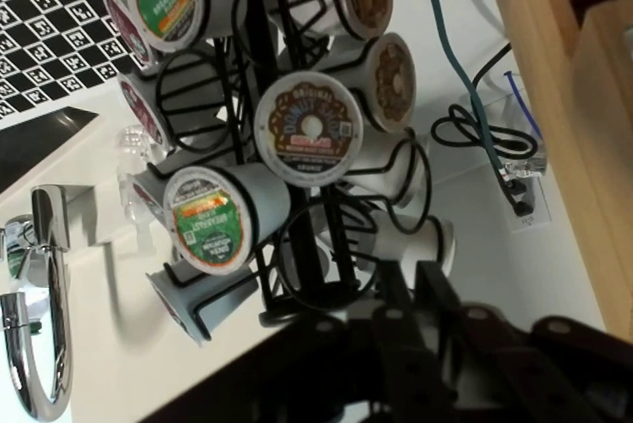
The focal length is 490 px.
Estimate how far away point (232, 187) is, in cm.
18.1
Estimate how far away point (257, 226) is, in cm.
18.3
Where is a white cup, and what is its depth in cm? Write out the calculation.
Position in the image: (187, 292)
Opposite edges: (178, 261), (230, 313)
Apparent span = √((230 - 178)² + (313 - 261)²) = 74 px
Real span ≈ 3.6 cm
Distance = focal length · real span / apparent span = 490 · 3.6 / 74 = 23.8 cm
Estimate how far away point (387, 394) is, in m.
0.089
